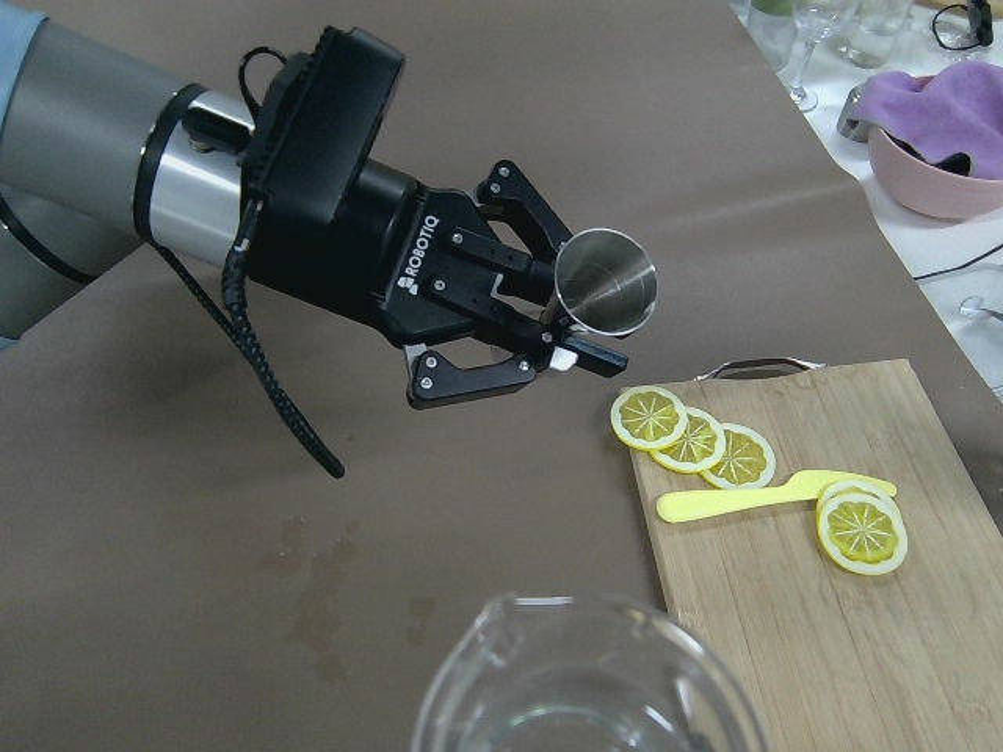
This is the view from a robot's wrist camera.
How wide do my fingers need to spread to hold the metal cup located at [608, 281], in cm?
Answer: 5 cm
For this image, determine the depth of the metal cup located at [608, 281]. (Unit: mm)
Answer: 376 mm
